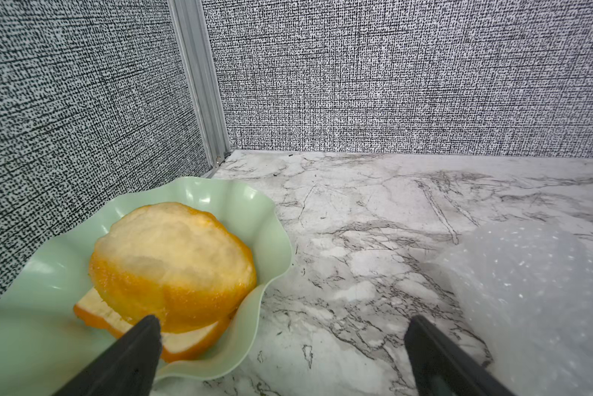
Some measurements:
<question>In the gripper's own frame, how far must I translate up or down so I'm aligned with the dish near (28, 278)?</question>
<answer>down 3 inches</answer>
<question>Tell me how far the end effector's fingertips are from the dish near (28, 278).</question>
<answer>approx. 9 inches</answer>
